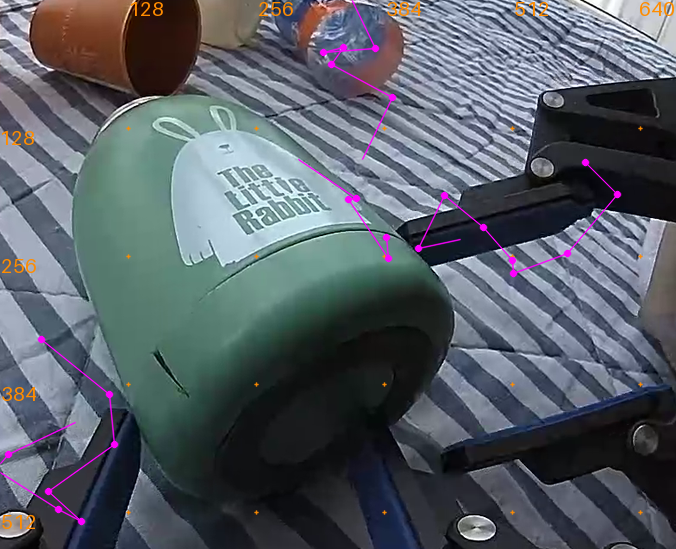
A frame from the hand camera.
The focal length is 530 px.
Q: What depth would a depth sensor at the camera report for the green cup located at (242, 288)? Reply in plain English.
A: Maybe 9.4 cm.
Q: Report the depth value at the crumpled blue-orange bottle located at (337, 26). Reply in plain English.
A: I'd say 30.2 cm.
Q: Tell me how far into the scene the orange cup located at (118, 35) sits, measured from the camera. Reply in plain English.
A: 22.5 cm from the camera.
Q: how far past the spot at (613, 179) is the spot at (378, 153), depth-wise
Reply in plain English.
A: Roughly 14.9 cm.
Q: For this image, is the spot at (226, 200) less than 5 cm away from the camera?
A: nope
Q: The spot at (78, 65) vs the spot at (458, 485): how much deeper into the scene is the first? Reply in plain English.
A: About 10.2 cm further away.
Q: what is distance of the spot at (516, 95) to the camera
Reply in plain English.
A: About 43.2 cm.
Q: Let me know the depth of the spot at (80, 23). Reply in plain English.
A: 23.4 cm or so.
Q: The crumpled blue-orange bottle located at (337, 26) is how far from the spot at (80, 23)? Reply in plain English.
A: I'd say 15.2 cm.
